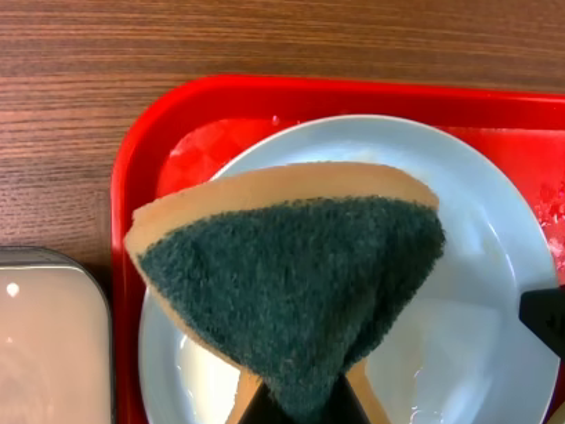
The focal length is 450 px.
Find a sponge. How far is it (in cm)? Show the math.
Position in the image: (286, 253)
Edges: (143, 276), (396, 318)
Size in the image = √((396 − 143)² + (318 − 276)²) = 256 px
True size ≈ 4.5 cm
Depth = focal length × true size / size in the image = 450 × 4.5 / 256 = 7.9 cm
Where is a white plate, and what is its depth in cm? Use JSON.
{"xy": [462, 366], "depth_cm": 21.5}
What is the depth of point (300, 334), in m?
0.07
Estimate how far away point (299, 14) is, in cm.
19.8
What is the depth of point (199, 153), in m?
0.19
